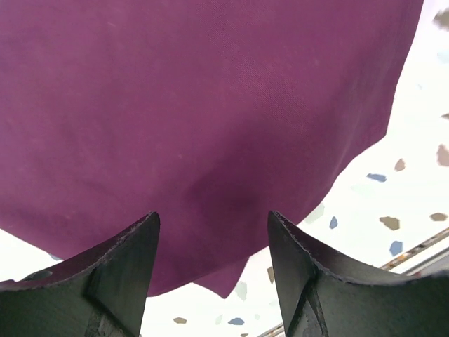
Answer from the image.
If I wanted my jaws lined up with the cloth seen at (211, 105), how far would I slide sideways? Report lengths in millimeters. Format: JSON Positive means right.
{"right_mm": -2}

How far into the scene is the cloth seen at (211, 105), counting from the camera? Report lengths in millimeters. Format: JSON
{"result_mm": 162}

